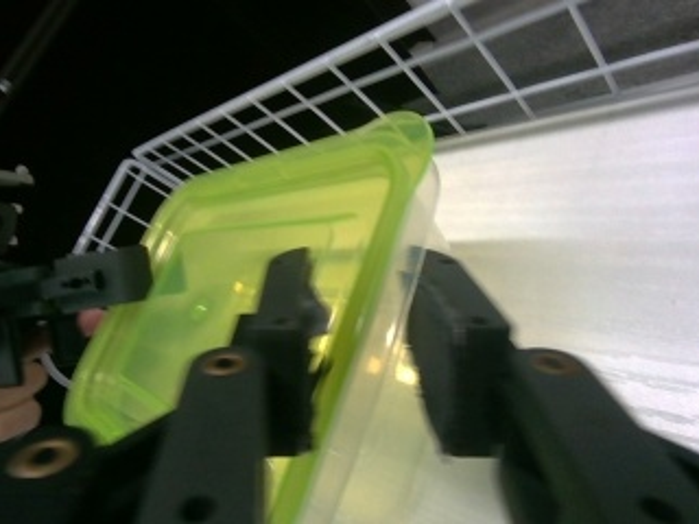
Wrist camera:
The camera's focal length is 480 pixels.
- Is the point at (573, 284) out past 69 millimetres from the camera? Write 1 for yes and 0 for no.
= 1
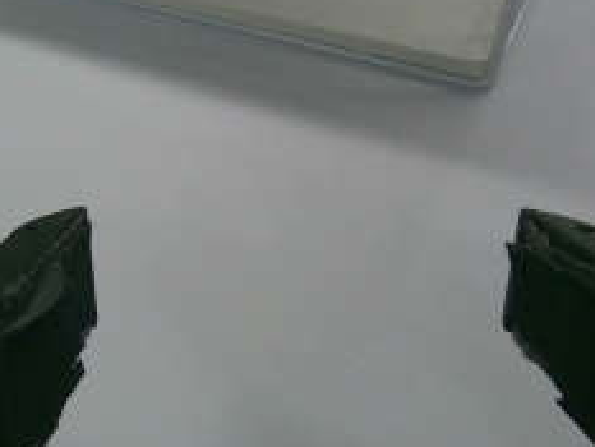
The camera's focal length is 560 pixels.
- Is the point at (44, 126) out past 600 millimetres from the camera? Write 1 for yes and 0 for no.
= 0
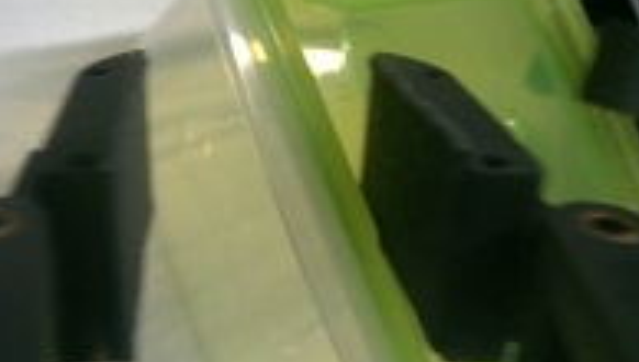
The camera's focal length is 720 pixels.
- Is the point at (449, 133) out past 200 millimetres from the camera? Write 1 for yes and 0 for no.
= 0
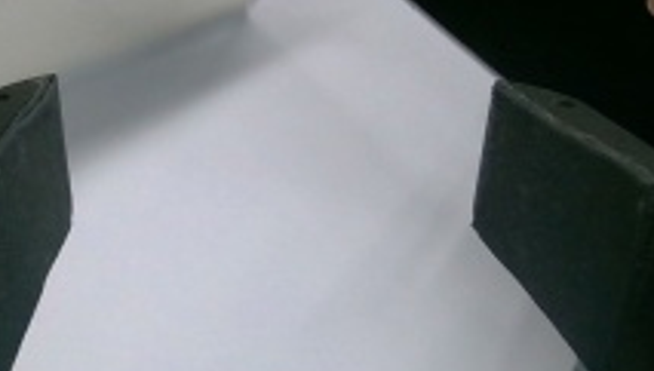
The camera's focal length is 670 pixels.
- Is the point at (652, 1) out past 820 millimetres from the camera? Write 1 for yes and 0 for no.
= 0
